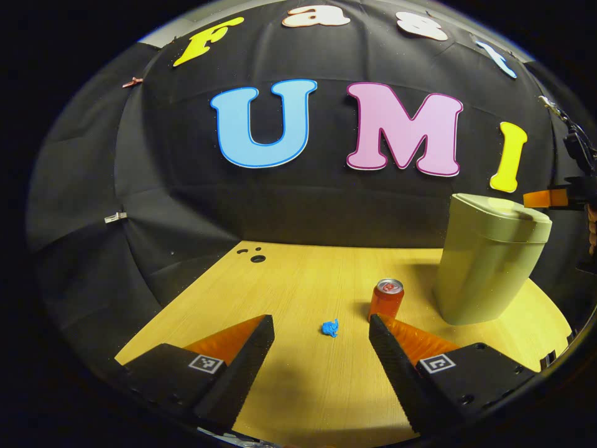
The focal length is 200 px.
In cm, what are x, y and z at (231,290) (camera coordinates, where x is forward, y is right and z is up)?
(50.0, -18.8, -20.6)

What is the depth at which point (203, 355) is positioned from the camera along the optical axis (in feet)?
0.241

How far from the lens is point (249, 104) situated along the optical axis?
47.6cm

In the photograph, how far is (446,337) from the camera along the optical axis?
0.259 m

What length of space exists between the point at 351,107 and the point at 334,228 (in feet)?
1.413

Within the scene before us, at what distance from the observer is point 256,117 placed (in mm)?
498

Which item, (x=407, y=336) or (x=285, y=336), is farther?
(x=285, y=336)

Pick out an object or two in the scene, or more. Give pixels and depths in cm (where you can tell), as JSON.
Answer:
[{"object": "wooden table", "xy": [304, 280], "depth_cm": 53.6}, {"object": "small blue crumpled paper", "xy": [329, 328], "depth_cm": 33.8}, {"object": "orange-red pop can", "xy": [385, 298], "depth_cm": 31.7}, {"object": "pale green bin", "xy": [491, 267]}]

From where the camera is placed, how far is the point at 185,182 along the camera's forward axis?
64.5 cm

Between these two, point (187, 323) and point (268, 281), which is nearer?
point (187, 323)

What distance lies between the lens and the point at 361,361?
26.1 centimetres

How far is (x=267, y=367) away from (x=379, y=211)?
1.831 feet

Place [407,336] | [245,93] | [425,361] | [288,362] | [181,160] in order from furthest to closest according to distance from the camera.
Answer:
[181,160] → [245,93] → [288,362] → [407,336] → [425,361]

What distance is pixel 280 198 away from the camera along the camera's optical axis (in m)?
0.623

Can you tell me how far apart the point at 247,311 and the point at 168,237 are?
52.4cm

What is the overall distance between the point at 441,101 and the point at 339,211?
51.6 centimetres

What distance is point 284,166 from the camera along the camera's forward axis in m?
0.566

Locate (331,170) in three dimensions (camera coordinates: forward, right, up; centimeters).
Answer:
(54.7, 9.1, 17.6)
